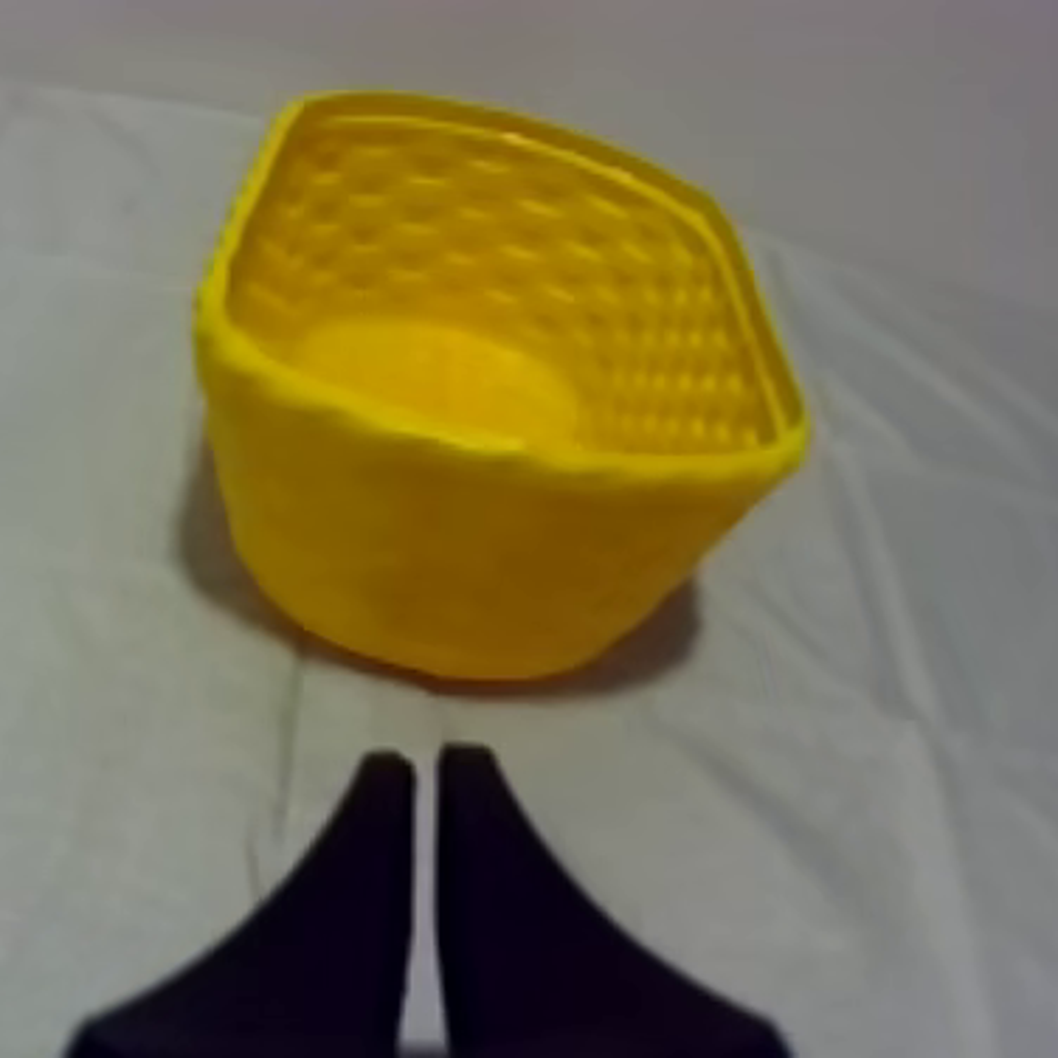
### The yellow basket @ (451, 536) width? Tell me briefly.
6.4 in, roughly.

